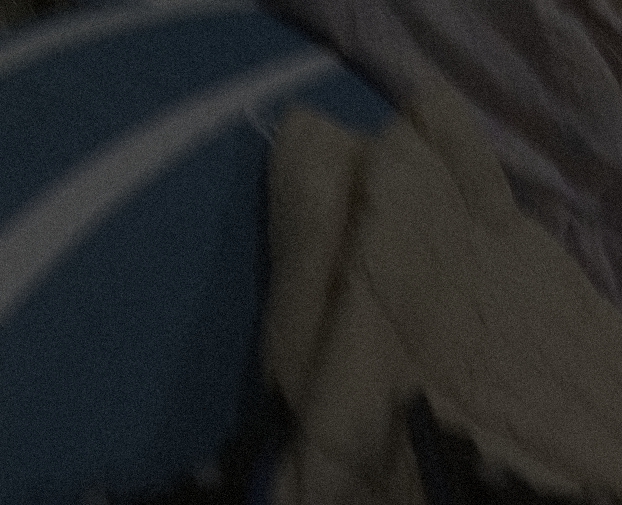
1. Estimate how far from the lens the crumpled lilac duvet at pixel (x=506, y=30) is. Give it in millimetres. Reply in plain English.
I'd say 366 mm.
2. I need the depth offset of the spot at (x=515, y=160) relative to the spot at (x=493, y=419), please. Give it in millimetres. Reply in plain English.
About 282 mm.
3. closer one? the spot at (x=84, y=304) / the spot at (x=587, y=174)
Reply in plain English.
The spot at (x=84, y=304) is the nearer one.
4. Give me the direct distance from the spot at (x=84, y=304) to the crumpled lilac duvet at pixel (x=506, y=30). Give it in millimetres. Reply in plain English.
Around 497 mm.
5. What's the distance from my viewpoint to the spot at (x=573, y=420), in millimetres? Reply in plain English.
The camera is 150 mm from the spot at (x=573, y=420).
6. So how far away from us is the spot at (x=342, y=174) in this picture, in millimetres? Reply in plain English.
161 mm.
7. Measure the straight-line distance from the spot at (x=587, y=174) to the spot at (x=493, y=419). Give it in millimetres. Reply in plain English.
roughly 458 mm
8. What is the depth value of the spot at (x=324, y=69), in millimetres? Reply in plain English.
About 369 mm.
